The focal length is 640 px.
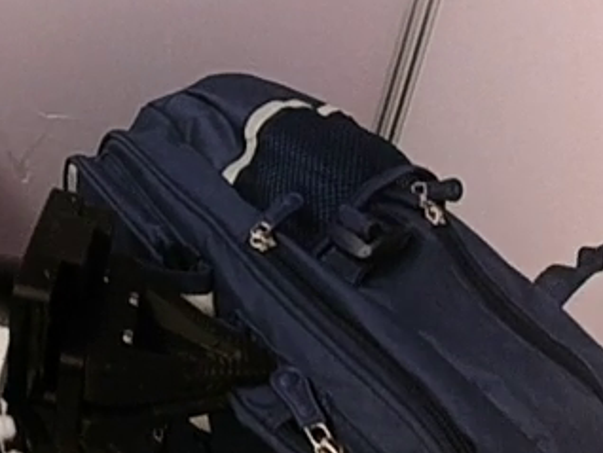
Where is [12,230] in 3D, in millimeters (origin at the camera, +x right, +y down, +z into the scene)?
(-362, 3, 752)

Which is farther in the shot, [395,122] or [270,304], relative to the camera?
[395,122]

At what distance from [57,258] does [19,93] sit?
1.796 feet

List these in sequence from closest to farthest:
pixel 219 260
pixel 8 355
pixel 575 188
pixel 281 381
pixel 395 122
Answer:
1. pixel 8 355
2. pixel 281 381
3. pixel 219 260
4. pixel 575 188
5. pixel 395 122

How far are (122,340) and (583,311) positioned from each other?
602mm

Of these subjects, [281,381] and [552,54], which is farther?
[552,54]

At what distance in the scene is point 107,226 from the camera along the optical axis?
0.238 meters

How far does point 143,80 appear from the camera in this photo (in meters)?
0.744

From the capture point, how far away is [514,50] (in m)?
0.760

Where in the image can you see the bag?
[444, 368]

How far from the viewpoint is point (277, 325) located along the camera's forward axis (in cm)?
26.1

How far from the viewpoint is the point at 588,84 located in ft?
2.195

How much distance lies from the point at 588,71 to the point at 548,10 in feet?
0.318

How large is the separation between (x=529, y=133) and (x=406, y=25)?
0.856 ft

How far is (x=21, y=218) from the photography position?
2.461 feet

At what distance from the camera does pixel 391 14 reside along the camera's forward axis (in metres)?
0.874

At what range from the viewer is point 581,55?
0.677 meters

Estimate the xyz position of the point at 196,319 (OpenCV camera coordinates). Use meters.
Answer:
(-0.043, 0.038, 0.257)
